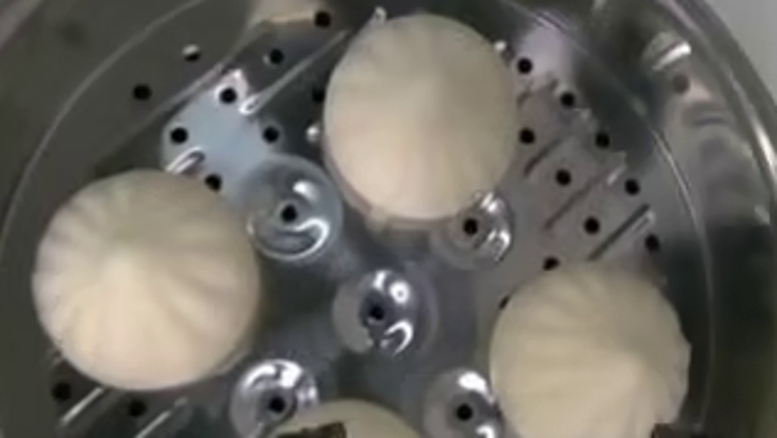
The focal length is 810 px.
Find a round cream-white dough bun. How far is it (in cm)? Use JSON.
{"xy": [146, 264], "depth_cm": 25.9}
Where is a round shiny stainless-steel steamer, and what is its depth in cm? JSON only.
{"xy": [146, 55], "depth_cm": 31.7}
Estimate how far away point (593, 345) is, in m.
0.28
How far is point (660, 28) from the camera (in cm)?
28.6
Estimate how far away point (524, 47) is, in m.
0.34
